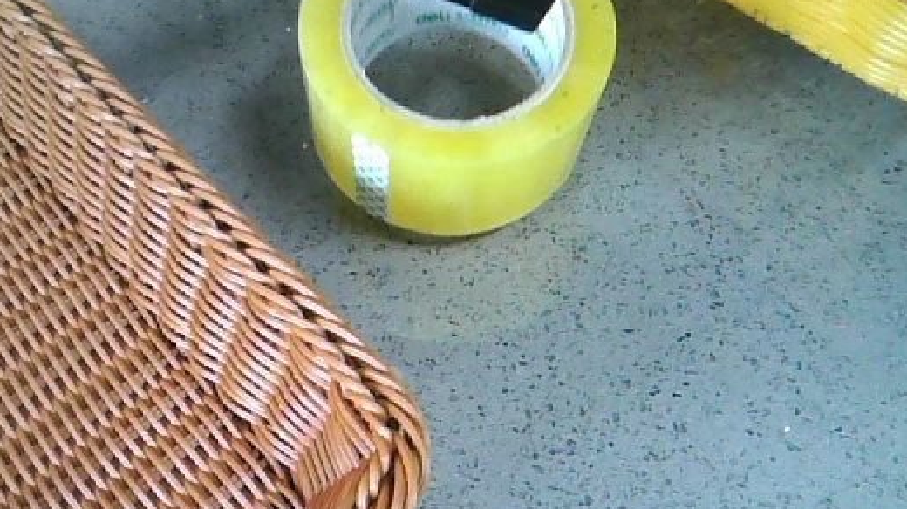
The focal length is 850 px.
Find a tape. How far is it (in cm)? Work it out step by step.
Position in the image: (450, 169)
Edge pixels: (309, 115), (593, 115)
Size in pixels = 593 − 309 = 284 px
Physical size ≈ 10.0 cm
Distance = focal length × physical size ÷ size in pixels = 850 × 10.0 ÷ 284 = 29.9 cm
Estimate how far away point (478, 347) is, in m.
0.32
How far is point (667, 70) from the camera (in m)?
0.37
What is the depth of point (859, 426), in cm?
29.1
